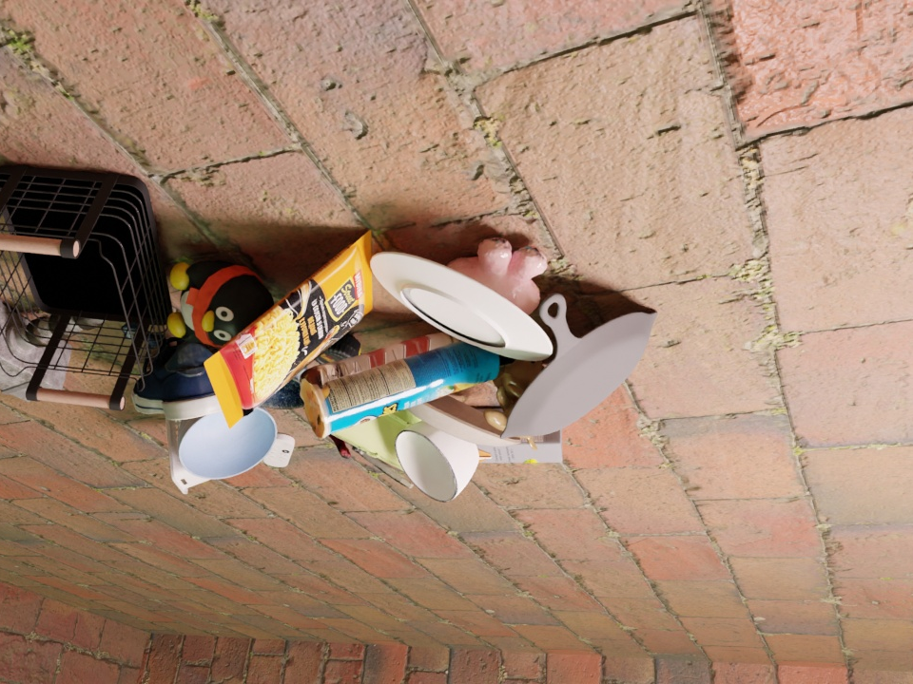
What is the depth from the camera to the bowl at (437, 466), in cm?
118.9
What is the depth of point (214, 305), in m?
0.912
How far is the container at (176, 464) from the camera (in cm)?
137.5
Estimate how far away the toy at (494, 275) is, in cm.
89.2
